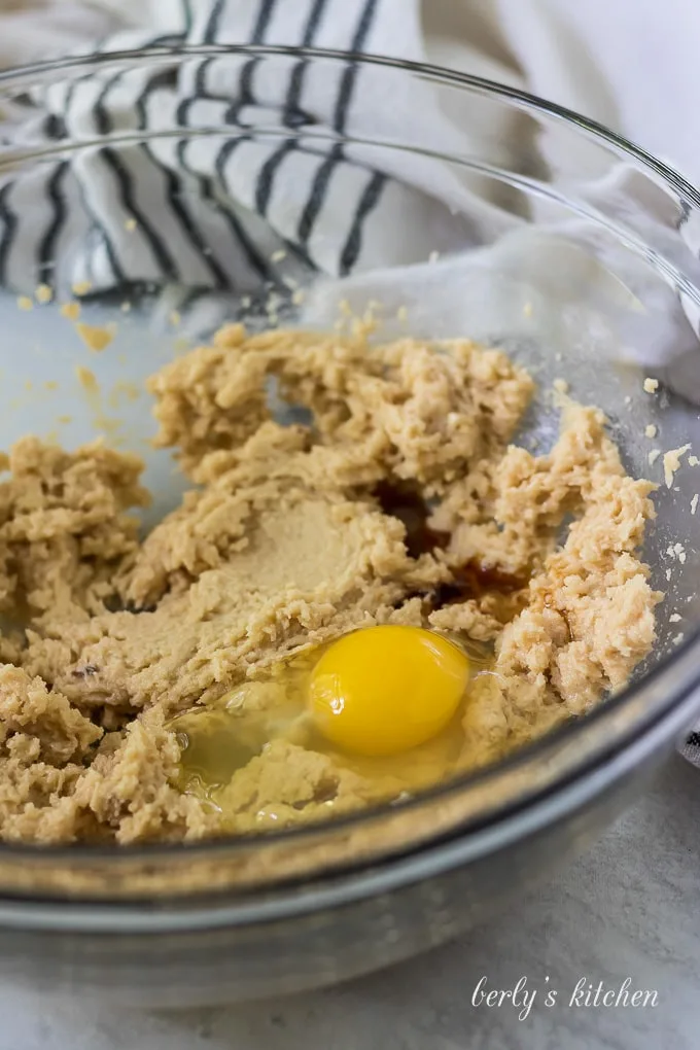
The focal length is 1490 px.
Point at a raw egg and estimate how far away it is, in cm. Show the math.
Position in the image: (386, 688)
Endpoints: (311, 713), (468, 663)
Span in the image = √((468 − 311)² + (713 − 663)²) = 165 px
Actual span ≈ 4.1 cm
Depth = focal length × actual span / span in the image = 1490 × 4.1 / 165 = 37.0 cm
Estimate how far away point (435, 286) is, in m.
0.454
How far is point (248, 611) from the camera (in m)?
0.405
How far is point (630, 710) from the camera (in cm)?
29.6
